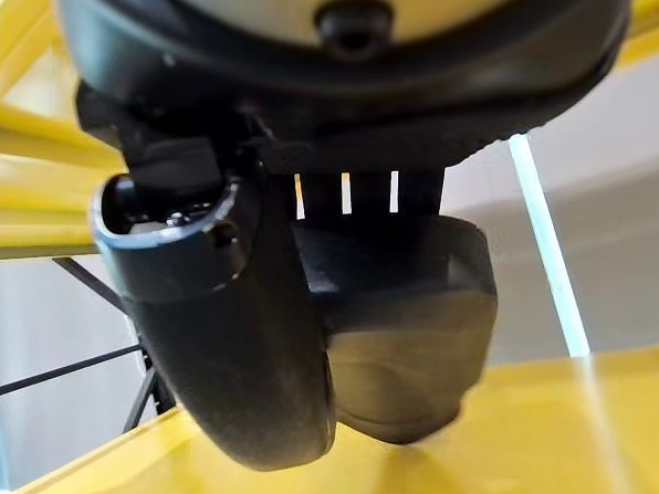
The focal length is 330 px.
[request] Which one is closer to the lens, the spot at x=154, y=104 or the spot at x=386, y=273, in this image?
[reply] the spot at x=154, y=104
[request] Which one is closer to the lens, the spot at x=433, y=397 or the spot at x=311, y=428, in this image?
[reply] the spot at x=311, y=428
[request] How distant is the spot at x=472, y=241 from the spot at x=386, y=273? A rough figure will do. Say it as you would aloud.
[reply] three centimetres
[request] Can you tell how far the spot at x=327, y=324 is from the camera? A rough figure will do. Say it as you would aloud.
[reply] eight centimetres
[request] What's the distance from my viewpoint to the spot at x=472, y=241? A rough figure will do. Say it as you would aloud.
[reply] ten centimetres
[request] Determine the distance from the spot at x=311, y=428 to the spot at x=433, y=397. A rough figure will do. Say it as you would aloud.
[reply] five centimetres
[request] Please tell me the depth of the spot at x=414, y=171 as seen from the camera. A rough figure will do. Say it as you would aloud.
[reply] ten centimetres
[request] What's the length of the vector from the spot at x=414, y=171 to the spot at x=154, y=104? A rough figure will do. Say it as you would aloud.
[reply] seven centimetres
